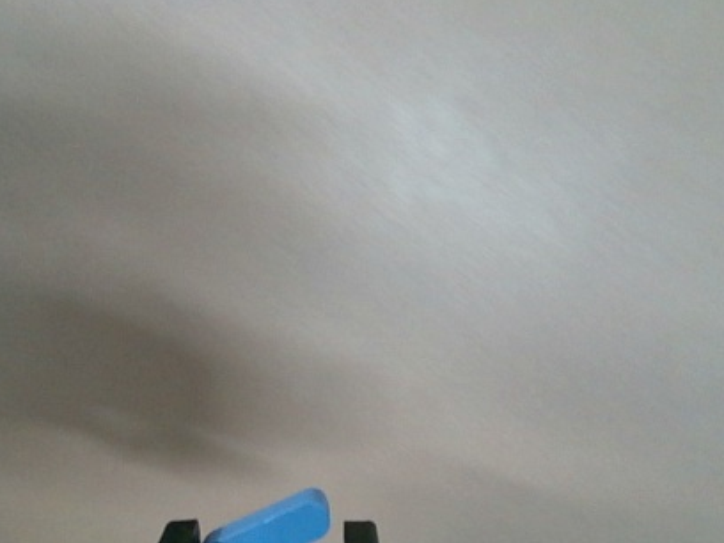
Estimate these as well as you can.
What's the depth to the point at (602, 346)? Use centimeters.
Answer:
24.3cm.
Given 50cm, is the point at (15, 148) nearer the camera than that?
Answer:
Yep.
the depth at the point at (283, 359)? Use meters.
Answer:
0.227m.
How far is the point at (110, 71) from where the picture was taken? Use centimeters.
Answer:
20.2cm.
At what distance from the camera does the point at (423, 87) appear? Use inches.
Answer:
8.5in.
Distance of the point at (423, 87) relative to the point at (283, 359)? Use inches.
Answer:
3.8in.
